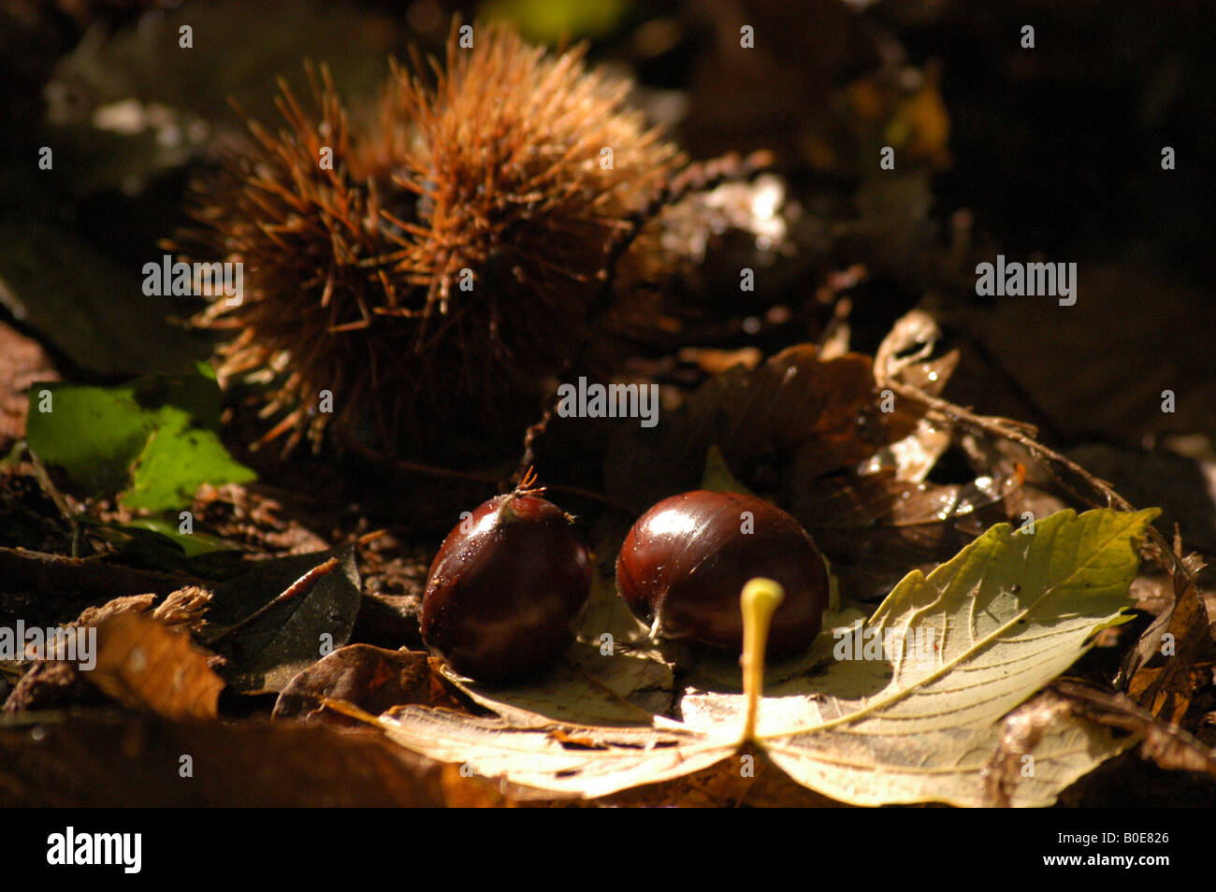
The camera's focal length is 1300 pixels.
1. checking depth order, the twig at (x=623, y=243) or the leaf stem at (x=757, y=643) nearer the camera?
the leaf stem
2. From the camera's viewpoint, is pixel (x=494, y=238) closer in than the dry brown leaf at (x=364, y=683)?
no
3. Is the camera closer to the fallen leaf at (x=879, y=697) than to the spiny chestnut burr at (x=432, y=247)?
yes
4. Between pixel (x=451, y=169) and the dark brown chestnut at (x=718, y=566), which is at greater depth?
pixel (x=451, y=169)
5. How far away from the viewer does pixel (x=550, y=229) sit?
around 21.3 centimeters
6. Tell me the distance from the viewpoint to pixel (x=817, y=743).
around 15.5 centimeters
